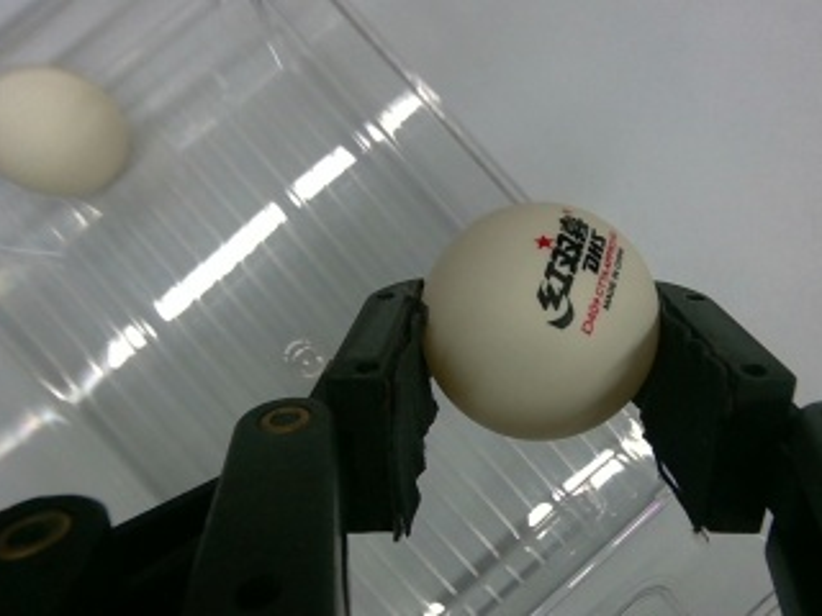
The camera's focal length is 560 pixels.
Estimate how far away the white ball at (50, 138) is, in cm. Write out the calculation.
True size ≈ 3.8 cm
Endpoints: (50, 68), (50, 193)
Size in the image = 193 − 68 = 125 px
Depth = focal length × true size / size in the image = 560 × 3.8 / 125 = 17.0 cm
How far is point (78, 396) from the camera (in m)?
0.20
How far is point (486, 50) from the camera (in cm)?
21.0
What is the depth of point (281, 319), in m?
0.20
